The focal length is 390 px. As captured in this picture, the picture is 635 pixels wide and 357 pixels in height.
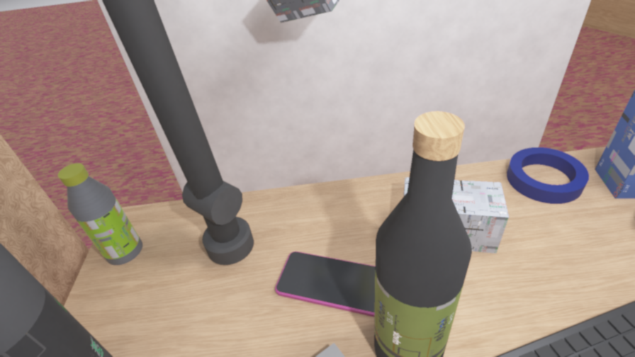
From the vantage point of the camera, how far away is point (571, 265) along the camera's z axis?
1.627 ft

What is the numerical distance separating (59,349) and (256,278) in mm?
232

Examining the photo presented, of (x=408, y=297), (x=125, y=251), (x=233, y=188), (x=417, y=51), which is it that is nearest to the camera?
(x=408, y=297)

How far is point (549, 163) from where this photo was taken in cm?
63.5

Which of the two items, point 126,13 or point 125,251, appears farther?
point 125,251

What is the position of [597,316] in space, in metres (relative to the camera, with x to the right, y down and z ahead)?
(0.312, 0.155, 0.429)

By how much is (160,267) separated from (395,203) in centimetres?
36.3

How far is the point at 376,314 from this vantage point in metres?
0.376

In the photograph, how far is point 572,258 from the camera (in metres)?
0.504

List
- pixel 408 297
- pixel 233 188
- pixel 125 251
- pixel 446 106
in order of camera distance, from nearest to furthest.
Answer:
pixel 408 297
pixel 233 188
pixel 125 251
pixel 446 106

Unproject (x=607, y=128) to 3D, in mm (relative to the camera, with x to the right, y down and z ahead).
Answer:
(1341, -231, 1783)

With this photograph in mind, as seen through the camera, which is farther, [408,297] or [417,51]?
[417,51]

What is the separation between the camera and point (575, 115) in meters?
1.879

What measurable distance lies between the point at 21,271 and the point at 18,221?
0.320m

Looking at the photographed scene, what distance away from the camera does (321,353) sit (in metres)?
0.411

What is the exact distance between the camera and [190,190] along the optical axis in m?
0.487

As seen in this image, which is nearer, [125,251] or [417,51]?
[125,251]

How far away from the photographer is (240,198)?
0.504m

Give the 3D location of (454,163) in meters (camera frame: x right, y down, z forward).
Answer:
(0.088, -0.009, 0.247)

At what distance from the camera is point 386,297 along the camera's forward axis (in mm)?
329

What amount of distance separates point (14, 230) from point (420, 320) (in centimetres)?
58.6

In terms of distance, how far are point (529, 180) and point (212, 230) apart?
0.472 metres

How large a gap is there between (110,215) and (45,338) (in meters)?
0.204
